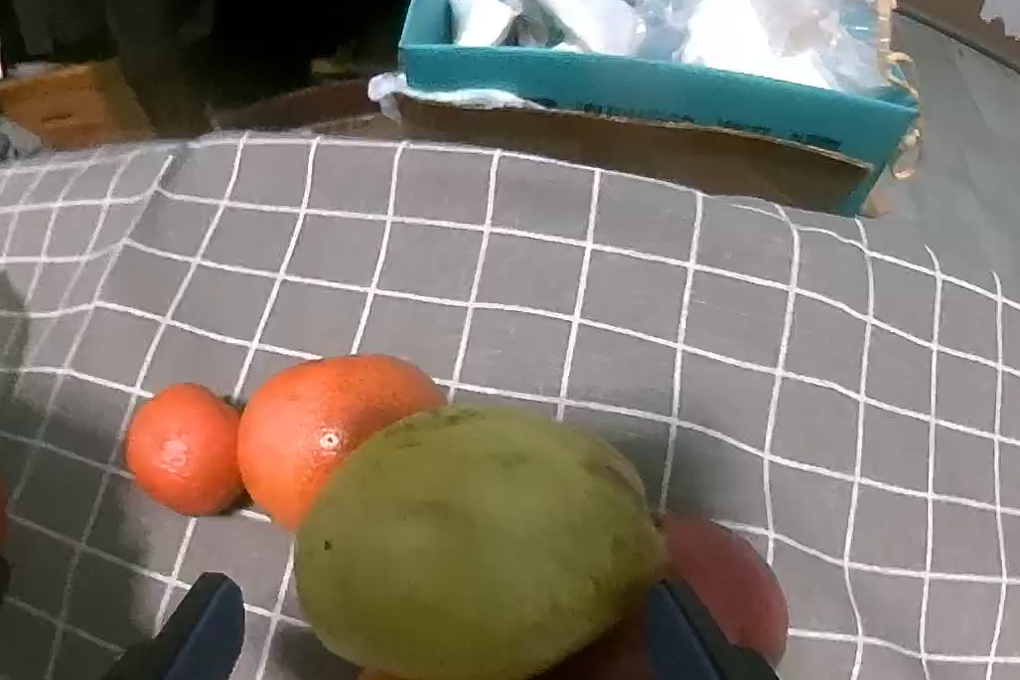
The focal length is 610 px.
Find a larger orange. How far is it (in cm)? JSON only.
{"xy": [312, 414], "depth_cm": 16.1}
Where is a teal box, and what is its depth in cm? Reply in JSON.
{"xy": [853, 126], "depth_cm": 29.7}
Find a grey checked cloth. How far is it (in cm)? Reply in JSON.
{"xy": [952, 462], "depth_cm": 18.8}
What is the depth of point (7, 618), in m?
0.188
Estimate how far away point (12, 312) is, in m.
0.270
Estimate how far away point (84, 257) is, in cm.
26.3
